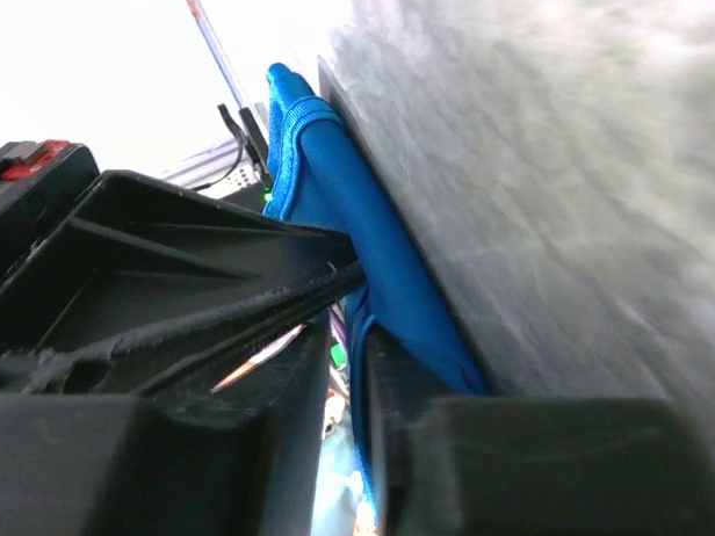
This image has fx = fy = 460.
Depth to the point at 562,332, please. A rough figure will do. I'd say 7 cm.
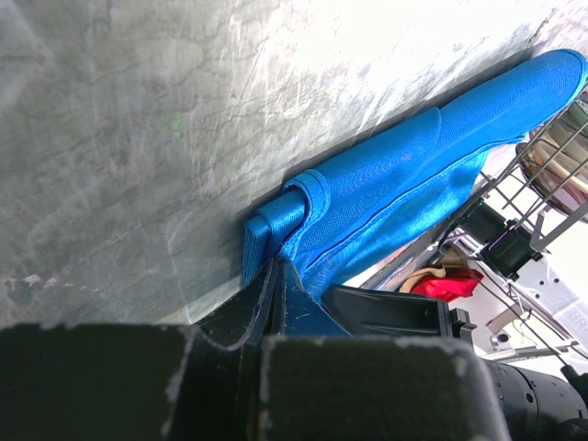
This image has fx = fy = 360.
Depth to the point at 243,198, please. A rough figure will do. I'd say 11 cm.
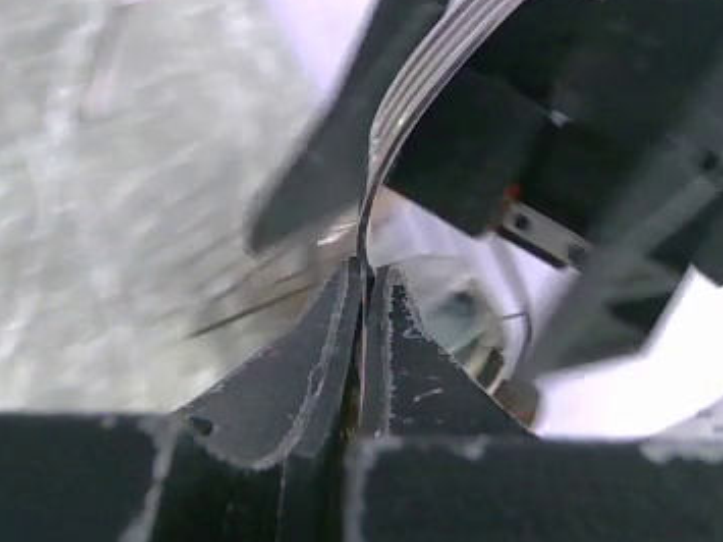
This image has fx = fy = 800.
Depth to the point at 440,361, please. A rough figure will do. I'd say 10 cm.
